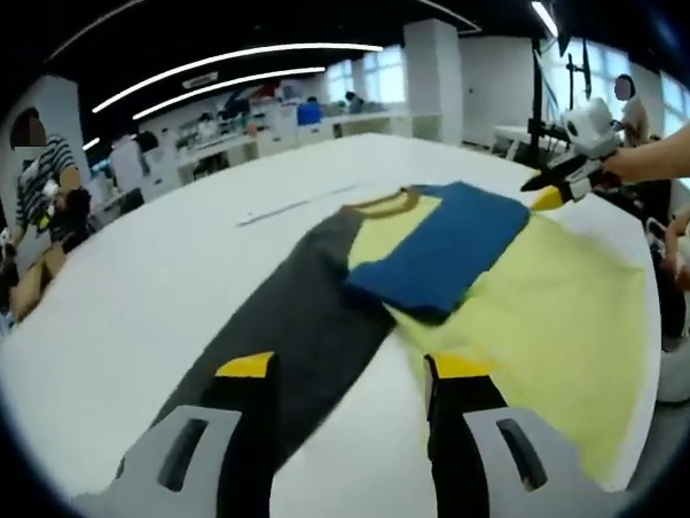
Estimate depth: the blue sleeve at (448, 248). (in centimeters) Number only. 25.8
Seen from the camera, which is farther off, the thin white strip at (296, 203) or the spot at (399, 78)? spot at (399, 78)
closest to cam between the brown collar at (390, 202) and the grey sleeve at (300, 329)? grey sleeve
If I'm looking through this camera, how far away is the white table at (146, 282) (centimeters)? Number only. 28.2
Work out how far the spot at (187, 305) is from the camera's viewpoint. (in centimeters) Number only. 23.4
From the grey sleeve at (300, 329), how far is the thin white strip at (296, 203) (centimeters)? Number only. 28.2
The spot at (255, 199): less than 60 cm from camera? Yes
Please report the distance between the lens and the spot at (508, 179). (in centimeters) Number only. 44.2
